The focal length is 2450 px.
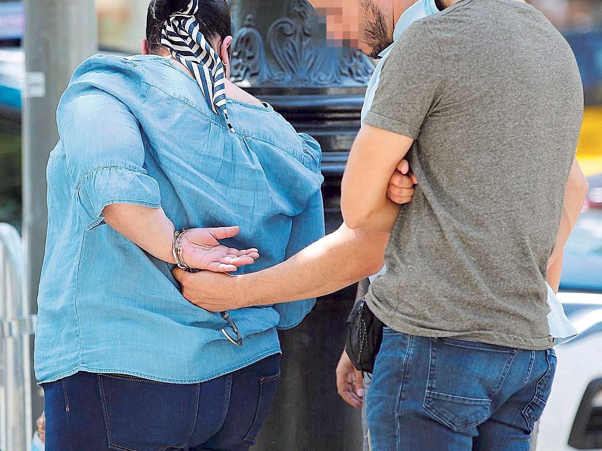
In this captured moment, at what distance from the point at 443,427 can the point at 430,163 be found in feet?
1.61

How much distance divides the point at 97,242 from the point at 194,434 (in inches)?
17.1

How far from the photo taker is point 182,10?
5115 mm

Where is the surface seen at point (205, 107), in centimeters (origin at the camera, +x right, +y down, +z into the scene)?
(-20, -24, 504)

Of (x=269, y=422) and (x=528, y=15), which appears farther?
(x=269, y=422)

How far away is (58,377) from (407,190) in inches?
32.8

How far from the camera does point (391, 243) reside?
4.76 metres

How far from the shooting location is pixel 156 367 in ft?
15.8

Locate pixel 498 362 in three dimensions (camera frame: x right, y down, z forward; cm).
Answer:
(37, 26, 459)

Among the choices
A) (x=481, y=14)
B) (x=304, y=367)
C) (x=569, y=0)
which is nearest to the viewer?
(x=481, y=14)

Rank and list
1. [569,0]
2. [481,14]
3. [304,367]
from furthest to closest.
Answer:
1. [569,0]
2. [304,367]
3. [481,14]

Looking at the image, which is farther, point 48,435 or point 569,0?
point 569,0

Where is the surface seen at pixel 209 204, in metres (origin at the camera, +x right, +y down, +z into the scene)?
(-0.19, -0.04, 5.02)

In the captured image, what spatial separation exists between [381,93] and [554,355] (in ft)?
2.38

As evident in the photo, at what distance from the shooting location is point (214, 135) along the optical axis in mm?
5022

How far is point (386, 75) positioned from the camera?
450 centimetres

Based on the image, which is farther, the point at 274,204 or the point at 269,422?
the point at 269,422

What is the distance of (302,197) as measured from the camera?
5.35 meters

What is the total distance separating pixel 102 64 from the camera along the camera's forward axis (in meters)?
5.04

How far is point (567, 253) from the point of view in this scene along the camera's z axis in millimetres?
9837

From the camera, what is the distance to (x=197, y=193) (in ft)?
16.4

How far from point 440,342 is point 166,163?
0.71 meters

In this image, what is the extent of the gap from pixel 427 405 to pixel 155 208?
2.21ft
